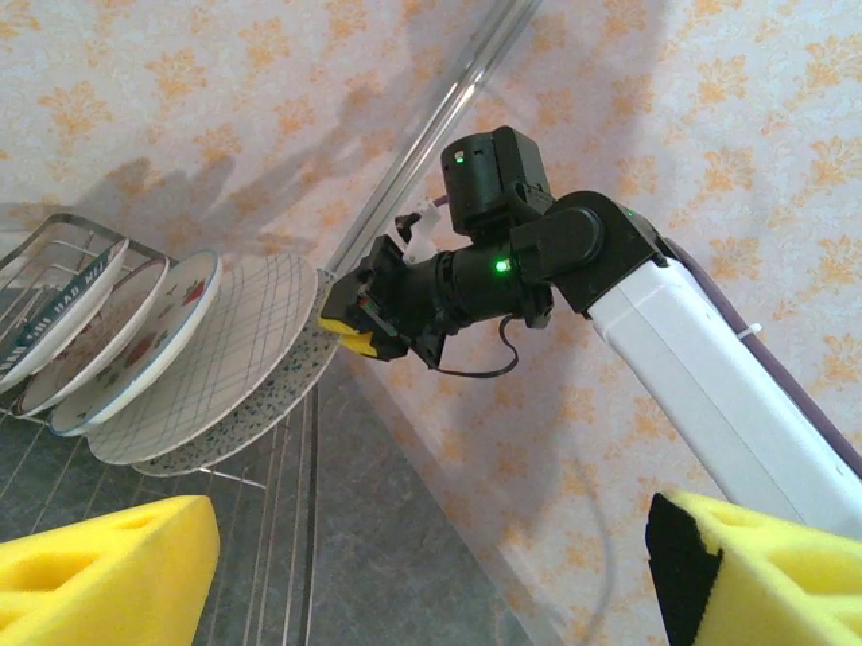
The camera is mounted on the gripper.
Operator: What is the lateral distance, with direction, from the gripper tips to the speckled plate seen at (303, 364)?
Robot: The off-center distance of the speckled plate seen at (303, 364) from the gripper centerline is 10.4 centimeters to the left.
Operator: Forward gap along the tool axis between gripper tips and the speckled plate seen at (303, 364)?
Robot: In the gripper's forward direction, the gap from the tips to the speckled plate seen at (303, 364) measures 30.2 centimeters.
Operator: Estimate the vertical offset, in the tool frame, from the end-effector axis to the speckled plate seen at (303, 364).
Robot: For the arm to point straight at the speckled plate seen at (303, 364), its up/down shift in the gripper's frame is 14.4 centimeters down.
